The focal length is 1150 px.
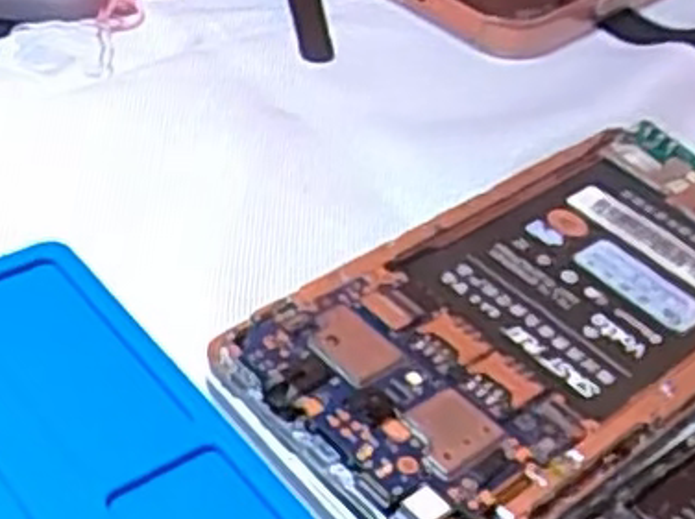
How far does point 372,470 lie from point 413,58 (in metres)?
0.174

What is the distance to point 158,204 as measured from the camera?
29.8 centimetres

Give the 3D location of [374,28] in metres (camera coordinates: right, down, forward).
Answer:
(0.008, -0.072, 0.360)

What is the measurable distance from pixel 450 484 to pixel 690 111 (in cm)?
17.1

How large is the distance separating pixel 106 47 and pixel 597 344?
16.7cm

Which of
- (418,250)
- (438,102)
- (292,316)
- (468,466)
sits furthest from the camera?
(438,102)

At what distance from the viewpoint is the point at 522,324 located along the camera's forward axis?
0.245 m

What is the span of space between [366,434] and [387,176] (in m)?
0.108

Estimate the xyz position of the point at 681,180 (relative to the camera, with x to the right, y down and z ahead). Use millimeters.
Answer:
(83, -20, 291)

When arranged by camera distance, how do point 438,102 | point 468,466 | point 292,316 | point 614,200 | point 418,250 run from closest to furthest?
point 468,466 → point 292,316 → point 418,250 → point 614,200 → point 438,102

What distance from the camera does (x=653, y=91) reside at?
336 mm

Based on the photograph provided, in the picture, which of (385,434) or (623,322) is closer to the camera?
(385,434)

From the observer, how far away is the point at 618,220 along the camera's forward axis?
0.277m

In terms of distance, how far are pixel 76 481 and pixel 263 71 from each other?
15.6cm

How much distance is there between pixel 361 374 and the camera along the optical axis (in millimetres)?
221

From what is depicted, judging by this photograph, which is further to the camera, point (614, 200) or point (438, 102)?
point (438, 102)

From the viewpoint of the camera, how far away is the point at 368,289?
0.242m

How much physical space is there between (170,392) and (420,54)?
16.1cm

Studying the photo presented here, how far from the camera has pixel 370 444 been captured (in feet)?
0.685

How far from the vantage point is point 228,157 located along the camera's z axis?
0.301 metres

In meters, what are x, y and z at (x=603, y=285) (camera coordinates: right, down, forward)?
(0.057, 0.006, 0.258)

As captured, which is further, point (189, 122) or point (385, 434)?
point (189, 122)

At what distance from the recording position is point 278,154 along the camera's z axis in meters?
0.303
